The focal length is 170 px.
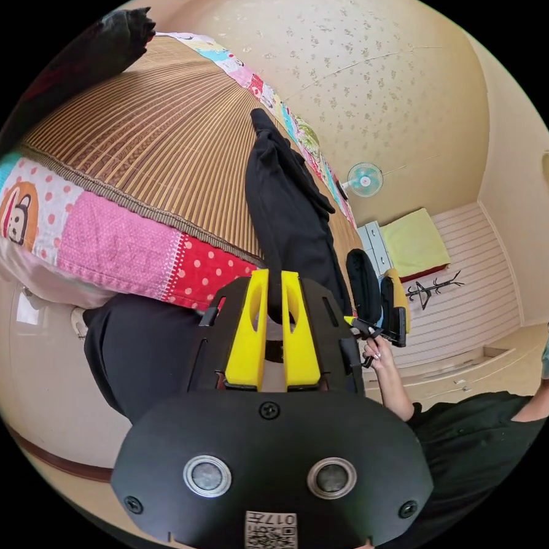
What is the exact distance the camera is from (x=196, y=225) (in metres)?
0.207

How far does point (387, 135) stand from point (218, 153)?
2169mm

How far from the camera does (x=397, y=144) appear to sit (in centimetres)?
137.3

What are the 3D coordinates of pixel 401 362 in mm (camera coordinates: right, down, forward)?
(2071, 1442, 2172)

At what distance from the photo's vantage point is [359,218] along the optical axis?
8.436 ft

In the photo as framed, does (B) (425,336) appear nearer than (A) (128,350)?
No

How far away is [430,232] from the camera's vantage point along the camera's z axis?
6.641 feet

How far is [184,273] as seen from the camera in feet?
0.633

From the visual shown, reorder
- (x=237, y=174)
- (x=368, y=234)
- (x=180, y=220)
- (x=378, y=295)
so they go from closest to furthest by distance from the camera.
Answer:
(x=180, y=220) → (x=237, y=174) → (x=378, y=295) → (x=368, y=234)

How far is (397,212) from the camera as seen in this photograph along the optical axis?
2356 mm

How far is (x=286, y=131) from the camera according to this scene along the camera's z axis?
0.792 metres

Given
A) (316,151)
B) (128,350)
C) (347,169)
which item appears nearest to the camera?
(128,350)

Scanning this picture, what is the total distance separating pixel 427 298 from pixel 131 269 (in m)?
3.206

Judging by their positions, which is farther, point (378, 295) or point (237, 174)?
point (378, 295)

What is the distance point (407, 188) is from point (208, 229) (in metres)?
2.890

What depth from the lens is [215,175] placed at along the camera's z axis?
260 millimetres

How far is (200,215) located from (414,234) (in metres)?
3.104

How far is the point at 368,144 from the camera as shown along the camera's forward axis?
1.466m

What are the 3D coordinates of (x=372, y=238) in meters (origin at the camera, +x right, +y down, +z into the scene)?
(1.586, -0.584, 2.526)

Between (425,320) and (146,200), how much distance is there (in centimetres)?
327.7

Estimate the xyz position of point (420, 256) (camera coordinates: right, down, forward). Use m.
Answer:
(2.231, -0.280, 2.080)

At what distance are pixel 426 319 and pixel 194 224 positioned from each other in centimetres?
321.2

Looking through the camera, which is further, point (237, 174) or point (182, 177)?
point (237, 174)
